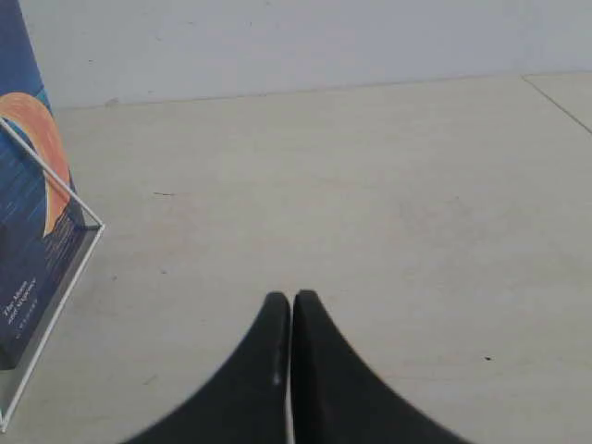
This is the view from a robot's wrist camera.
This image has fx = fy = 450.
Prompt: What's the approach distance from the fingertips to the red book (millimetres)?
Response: Not in view.

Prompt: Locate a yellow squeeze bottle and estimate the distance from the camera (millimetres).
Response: Yellow squeeze bottle not visible.

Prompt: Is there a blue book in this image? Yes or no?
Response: Yes.

